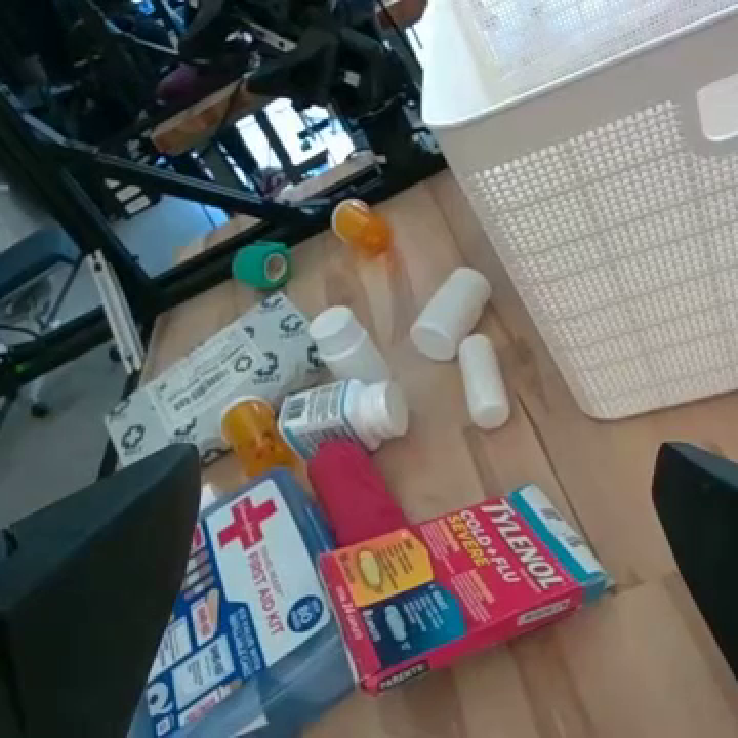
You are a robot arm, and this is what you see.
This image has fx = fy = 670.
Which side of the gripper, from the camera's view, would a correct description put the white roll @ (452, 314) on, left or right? right
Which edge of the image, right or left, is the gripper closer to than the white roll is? left
